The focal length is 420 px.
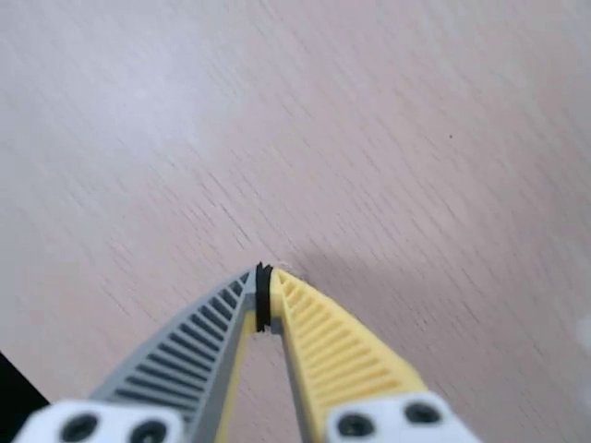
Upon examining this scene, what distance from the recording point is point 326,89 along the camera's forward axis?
0.416 ft

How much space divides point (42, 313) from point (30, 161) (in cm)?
5.5

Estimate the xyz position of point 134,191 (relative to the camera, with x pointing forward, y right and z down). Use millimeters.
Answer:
(139, -50, -8)

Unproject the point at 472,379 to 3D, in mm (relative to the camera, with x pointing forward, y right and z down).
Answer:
(144, 64, 56)

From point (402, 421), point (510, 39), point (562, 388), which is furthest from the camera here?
point (562, 388)

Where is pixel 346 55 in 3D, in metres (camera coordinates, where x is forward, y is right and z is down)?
(0.124, 0.018, -0.047)

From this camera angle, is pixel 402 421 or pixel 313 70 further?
pixel 313 70

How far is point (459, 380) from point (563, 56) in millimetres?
107

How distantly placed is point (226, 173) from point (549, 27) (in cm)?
10.3

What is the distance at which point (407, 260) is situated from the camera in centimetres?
13.7

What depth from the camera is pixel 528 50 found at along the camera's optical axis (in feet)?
0.394

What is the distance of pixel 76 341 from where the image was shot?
0.153m

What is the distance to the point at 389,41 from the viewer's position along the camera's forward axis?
0.123m

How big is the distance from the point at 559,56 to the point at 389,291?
0.085 m

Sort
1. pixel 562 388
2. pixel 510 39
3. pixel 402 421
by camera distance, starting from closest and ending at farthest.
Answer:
1. pixel 402 421
2. pixel 510 39
3. pixel 562 388

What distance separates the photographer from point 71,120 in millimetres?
135

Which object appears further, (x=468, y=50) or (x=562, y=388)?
(x=562, y=388)

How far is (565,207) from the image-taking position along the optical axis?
0.129 m

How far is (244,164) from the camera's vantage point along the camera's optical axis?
134 mm

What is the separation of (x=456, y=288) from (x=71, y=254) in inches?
5.13

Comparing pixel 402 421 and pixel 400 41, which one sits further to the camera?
pixel 400 41

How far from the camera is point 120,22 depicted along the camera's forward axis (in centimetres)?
12.7
